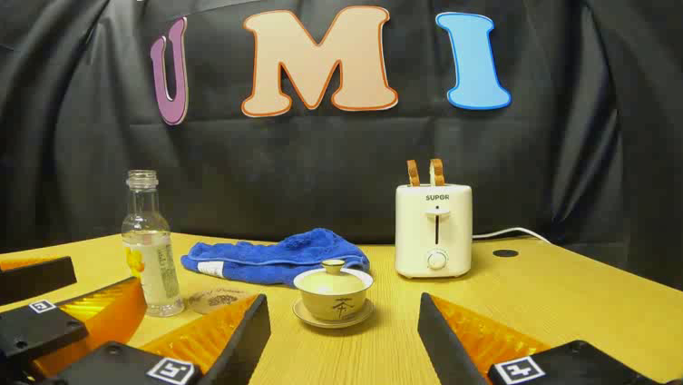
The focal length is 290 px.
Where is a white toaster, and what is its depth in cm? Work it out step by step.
Position in the image: (434, 206)
Opposite edges: (395, 231), (472, 231)
Size in pixels = 472 − 395 = 77 px
True size ≈ 12.4 cm
Depth = focal length × true size / size in pixels = 290 × 12.4 / 77 = 46.7 cm
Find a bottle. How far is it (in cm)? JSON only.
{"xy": [143, 224], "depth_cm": 26.3}
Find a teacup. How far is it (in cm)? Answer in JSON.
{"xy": [333, 286], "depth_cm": 28.4}
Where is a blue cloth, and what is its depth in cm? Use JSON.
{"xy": [257, 263], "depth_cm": 45.2}
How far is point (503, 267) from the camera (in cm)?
45.2
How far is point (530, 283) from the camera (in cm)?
35.7
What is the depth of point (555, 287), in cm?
32.3
